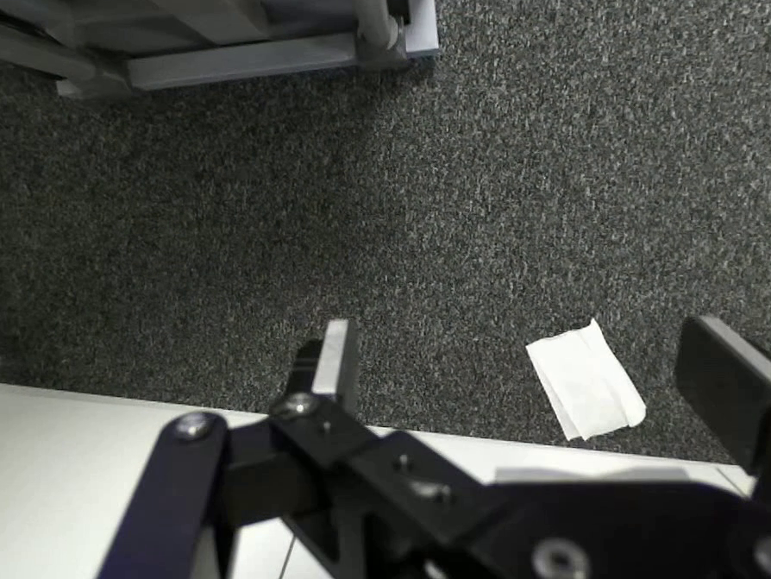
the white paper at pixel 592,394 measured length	19.4 centimetres
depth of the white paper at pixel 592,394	103.9 centimetres
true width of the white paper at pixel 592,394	13.8 centimetres
